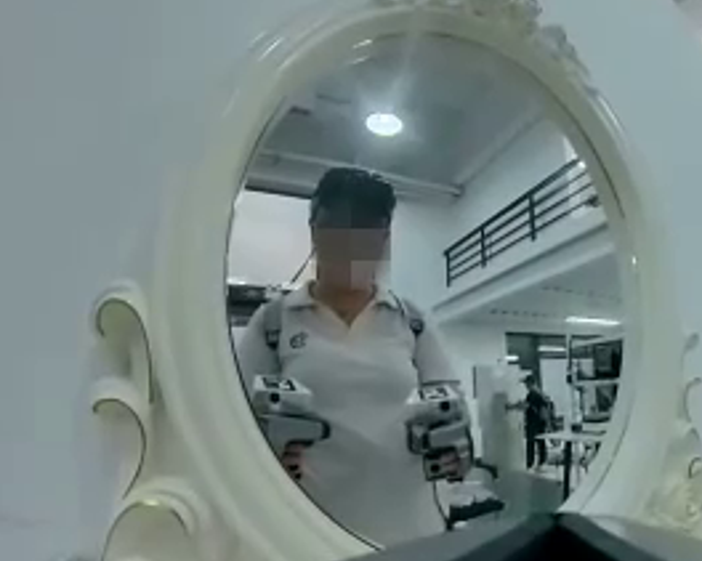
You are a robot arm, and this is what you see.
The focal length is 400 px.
Question: What's the distance from my viewpoint to pixel [690, 187] in m?
Answer: 0.485 metres

Question: What's the distance from my viewpoint to pixel [538, 110] in m?
Answer: 0.489 metres

Question: What's the distance from my viewpoint to pixel [495, 30] in m?
Answer: 0.433 metres

Question: What's the distance from my viewpoint to pixel [323, 30] in m?
Answer: 0.367 metres

Question: What's the distance from my viewpoint to pixel [682, 112] in m?
Answer: 0.554 metres

